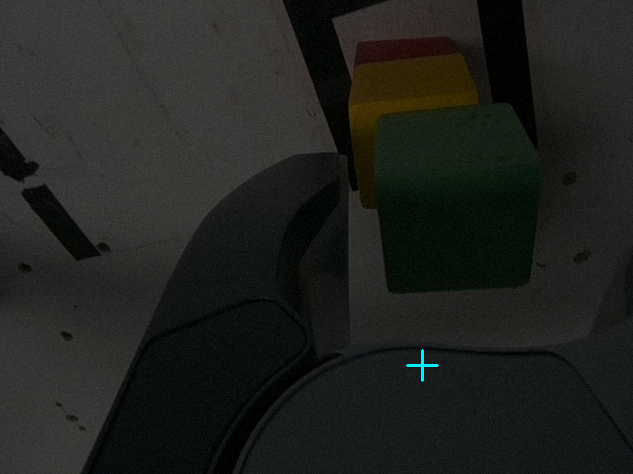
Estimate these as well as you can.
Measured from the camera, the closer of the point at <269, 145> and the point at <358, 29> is the point at <358, 29>.
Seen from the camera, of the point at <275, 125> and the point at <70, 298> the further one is the point at <70, 298>.
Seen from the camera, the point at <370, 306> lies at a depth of 0.311 meters.
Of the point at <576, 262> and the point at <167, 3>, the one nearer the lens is the point at <167, 3>.
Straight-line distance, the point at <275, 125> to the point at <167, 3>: 0.073 meters.
